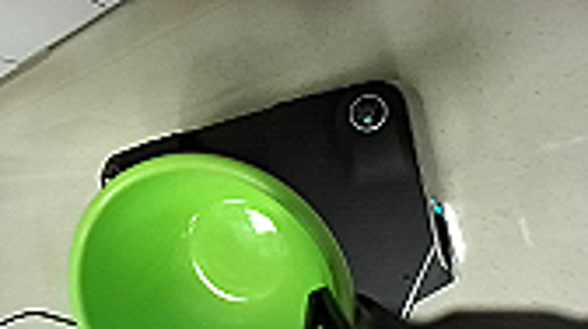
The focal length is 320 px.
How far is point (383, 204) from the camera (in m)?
0.439
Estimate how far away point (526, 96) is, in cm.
61.8
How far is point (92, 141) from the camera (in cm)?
112.4
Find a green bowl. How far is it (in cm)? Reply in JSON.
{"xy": [204, 250], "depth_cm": 17.6}
